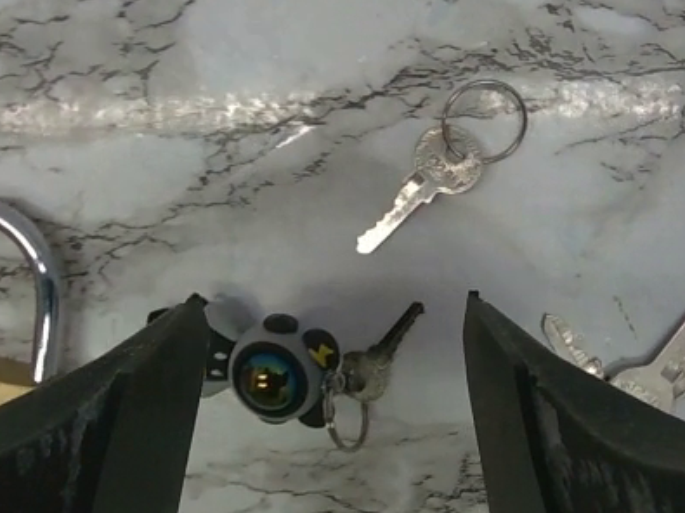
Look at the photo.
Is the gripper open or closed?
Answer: The gripper is open.
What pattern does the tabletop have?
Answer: Marbled
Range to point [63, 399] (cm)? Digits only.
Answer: 9.4
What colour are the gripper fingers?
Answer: Black
